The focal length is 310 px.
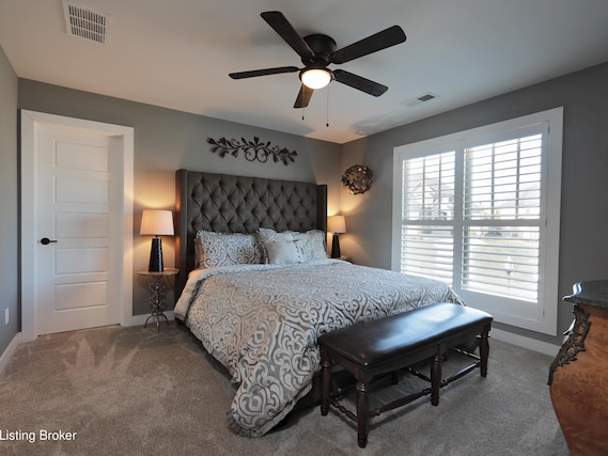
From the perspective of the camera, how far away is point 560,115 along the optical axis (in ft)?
9.34

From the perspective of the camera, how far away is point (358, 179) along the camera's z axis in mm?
4701

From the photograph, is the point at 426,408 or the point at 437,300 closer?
the point at 426,408

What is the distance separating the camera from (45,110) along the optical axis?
3.00 metres

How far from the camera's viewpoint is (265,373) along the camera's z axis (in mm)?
1780

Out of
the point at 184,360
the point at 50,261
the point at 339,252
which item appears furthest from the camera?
the point at 339,252

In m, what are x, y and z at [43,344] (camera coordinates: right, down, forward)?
(-2.47, 1.11, 2.89)

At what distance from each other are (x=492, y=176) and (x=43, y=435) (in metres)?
4.15

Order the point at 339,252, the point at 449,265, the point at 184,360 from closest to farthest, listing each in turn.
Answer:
the point at 184,360 < the point at 449,265 < the point at 339,252

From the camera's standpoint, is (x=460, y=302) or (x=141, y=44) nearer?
(x=141, y=44)

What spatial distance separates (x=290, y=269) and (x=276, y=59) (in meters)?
1.95

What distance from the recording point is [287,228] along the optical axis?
14.4 feet

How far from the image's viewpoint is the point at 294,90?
3.15m

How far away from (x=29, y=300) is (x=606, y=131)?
17.8 feet

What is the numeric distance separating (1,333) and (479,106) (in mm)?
4956

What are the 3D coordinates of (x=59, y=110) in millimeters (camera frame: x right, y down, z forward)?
(-2465, -1183, 3067)

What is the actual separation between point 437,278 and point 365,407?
2526 millimetres

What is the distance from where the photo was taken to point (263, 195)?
166 inches

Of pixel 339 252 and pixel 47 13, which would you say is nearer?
pixel 47 13

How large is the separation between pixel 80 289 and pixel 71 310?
0.73 feet

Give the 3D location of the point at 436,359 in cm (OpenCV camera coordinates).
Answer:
(85, 85, 201)

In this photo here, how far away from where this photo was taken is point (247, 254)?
3579 millimetres

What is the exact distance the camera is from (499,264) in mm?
3248
